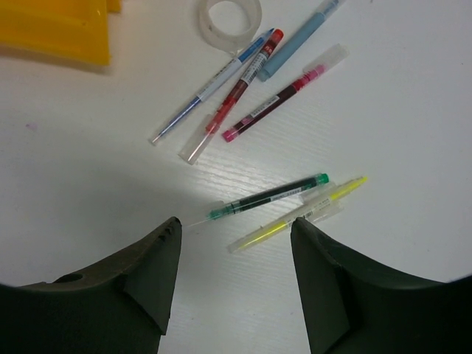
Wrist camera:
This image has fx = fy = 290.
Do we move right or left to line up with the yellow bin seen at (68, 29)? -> The answer is left.
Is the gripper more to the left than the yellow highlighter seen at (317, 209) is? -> yes
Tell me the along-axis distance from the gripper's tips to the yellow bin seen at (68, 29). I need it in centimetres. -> Looks like 11.4 centimetres.
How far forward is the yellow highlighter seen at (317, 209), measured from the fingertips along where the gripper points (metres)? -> Approximately 0.072 metres.
